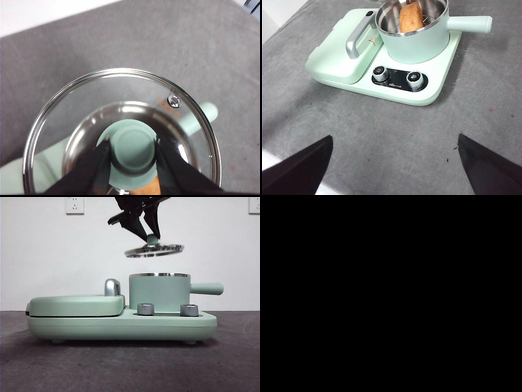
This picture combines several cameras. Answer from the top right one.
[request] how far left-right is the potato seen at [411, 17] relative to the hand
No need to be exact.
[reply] Right: 3 centimeters.
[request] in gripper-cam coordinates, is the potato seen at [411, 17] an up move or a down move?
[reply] Up.
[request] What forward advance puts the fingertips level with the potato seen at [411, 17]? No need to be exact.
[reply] Roughly 31 centimeters.
